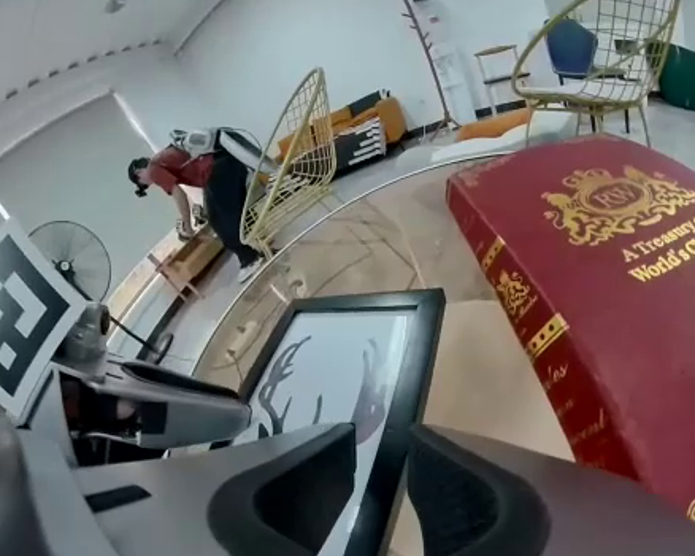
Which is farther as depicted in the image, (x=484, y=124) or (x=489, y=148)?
(x=484, y=124)

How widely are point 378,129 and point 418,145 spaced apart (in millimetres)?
428

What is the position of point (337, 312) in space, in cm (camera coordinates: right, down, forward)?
(-0.9, 2.8, 19.7)

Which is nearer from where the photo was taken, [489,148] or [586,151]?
[586,151]

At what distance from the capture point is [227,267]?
7.500 feet

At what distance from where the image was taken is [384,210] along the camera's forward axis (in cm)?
41.3

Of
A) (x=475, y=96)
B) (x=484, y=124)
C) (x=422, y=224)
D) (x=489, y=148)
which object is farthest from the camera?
(x=475, y=96)

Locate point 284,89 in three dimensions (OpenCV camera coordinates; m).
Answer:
(-0.799, -2.237, 2.526)

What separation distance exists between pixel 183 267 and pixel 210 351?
6.898 feet

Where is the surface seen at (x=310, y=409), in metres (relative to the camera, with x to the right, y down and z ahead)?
(-0.026, 0.084, 0.143)

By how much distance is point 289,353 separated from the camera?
0.191 m

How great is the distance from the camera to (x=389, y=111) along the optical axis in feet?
7.025

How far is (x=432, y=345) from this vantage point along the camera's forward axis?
0.129 meters

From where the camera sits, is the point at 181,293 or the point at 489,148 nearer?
the point at 489,148

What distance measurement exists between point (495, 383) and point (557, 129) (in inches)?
35.58

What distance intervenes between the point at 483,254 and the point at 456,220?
0.189 ft

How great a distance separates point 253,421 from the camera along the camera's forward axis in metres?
0.156

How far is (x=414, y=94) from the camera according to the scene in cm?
220.5

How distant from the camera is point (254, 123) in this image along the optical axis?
9.544ft

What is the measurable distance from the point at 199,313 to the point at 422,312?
2175 millimetres

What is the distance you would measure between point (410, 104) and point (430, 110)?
0.233 meters

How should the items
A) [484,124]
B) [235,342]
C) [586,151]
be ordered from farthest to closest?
1. [484,124]
2. [235,342]
3. [586,151]

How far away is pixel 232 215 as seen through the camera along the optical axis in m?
1.635
